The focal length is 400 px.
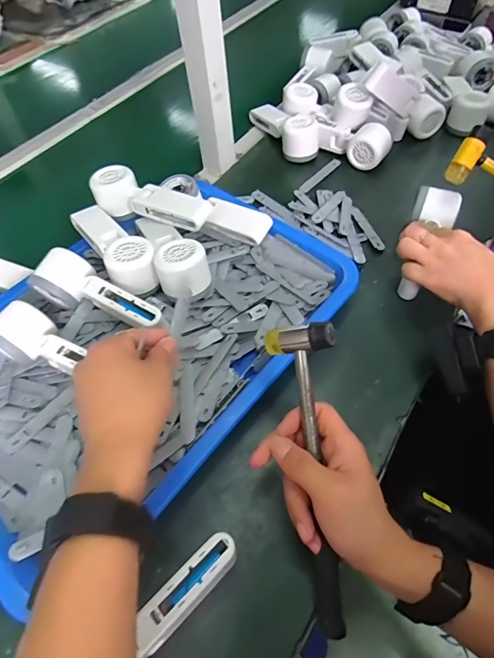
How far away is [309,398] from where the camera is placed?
0.336 metres

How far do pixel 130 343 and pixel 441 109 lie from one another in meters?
0.641

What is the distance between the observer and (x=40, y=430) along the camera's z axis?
411 millimetres

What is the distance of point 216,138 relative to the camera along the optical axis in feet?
1.991

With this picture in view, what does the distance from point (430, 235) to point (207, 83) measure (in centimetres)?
36.1

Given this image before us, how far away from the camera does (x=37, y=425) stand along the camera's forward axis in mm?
412

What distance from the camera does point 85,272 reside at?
0.454m

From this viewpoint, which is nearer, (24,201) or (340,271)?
(340,271)

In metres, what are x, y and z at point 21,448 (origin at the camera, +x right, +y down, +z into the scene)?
(-0.228, 0.121, 0.404)

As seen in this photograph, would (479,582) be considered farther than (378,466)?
No

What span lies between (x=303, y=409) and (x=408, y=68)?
75.9cm

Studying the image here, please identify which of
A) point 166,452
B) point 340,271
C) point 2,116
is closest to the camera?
point 166,452

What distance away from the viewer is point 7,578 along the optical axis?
0.322 metres

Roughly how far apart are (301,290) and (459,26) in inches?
39.81

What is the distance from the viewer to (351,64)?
0.784 metres

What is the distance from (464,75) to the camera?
2.506 ft

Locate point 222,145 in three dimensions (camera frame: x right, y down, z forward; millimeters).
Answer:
(-39, -289, 624)

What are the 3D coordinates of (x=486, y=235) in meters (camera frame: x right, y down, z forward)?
(0.375, -0.146, 0.622)

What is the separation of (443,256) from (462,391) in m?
0.140

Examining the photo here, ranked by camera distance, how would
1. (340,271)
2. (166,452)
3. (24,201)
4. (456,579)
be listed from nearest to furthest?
(456,579) → (166,452) → (340,271) → (24,201)

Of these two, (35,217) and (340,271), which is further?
(35,217)

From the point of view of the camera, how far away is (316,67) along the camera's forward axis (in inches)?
31.00

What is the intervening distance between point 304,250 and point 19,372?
0.369m
